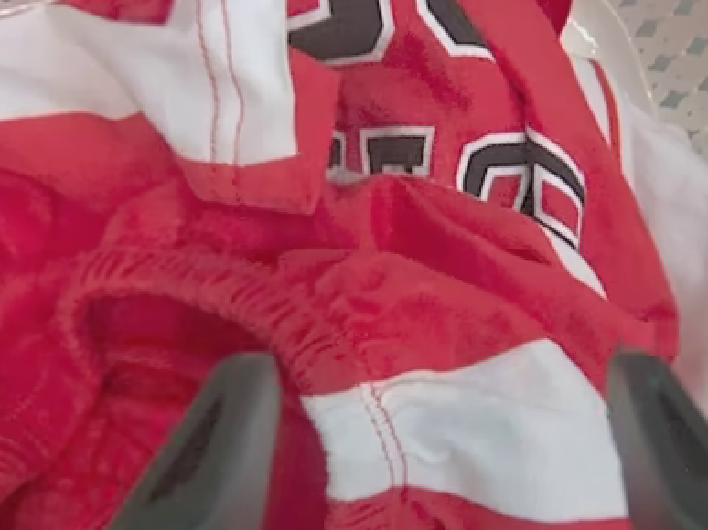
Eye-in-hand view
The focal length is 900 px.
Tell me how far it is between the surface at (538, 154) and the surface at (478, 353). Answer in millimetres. 55 millimetres
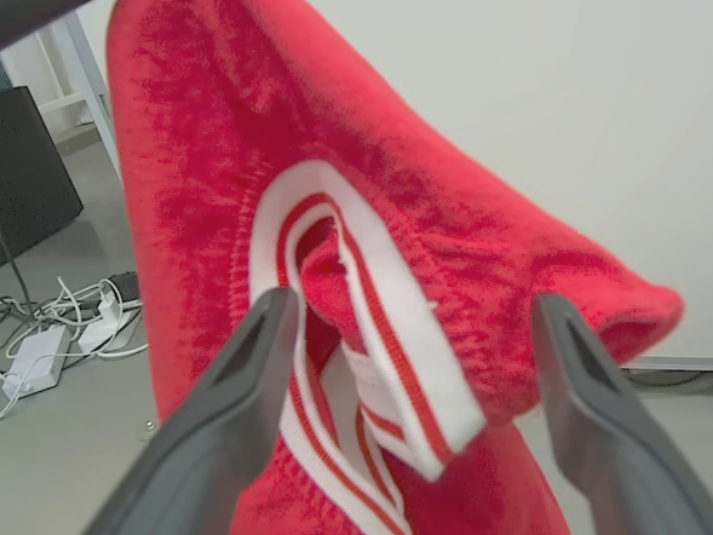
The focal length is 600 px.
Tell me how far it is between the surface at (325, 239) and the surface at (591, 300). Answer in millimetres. 62 millimetres
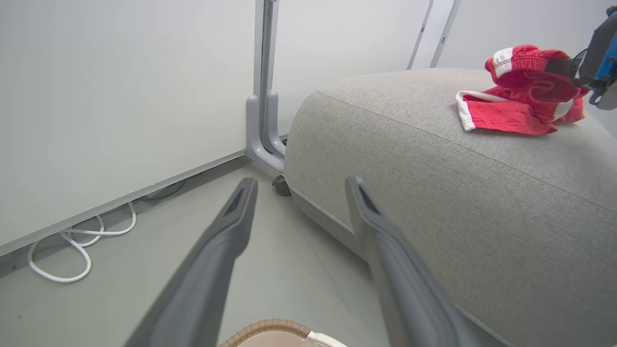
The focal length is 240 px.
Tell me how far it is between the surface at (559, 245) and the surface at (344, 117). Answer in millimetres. 310 millimetres
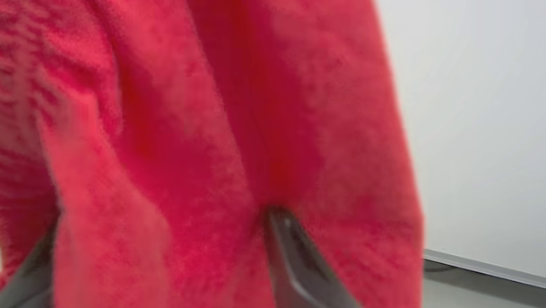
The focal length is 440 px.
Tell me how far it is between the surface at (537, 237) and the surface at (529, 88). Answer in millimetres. 220 millimetres
